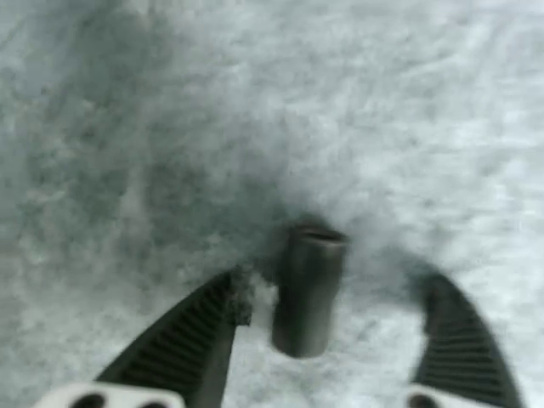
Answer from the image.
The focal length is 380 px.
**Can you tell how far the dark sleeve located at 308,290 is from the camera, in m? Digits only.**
0.101

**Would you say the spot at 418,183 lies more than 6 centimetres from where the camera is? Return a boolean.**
True

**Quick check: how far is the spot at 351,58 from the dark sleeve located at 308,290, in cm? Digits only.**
6.2

